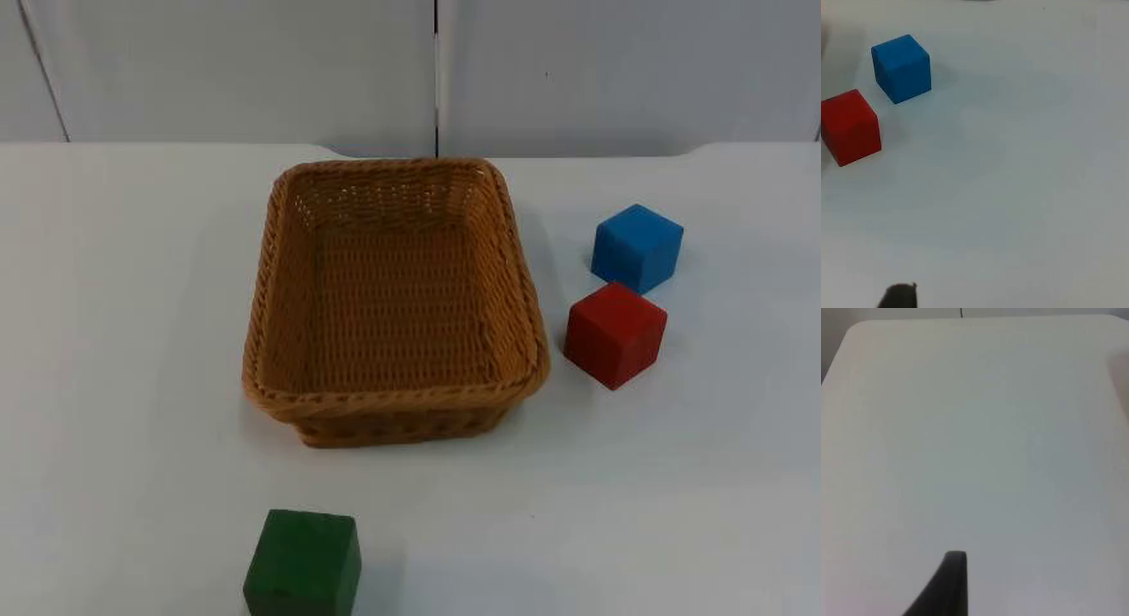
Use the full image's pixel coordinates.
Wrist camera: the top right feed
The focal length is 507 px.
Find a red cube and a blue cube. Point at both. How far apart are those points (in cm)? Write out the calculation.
Red cube: pixel (848, 126), depth ≈ 48.9 cm
Blue cube: pixel (902, 67), depth ≈ 54.9 cm
Offset across the image ≈ 8.5 cm
Depth offset = 54.9 - 48.9 = 6.0 cm
Total distance = √(offset across the image² + depth offset²) = √(8.5² + 6.0²) = 10.4 cm
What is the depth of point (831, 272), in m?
0.440
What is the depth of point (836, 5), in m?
0.714
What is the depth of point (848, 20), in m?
0.691
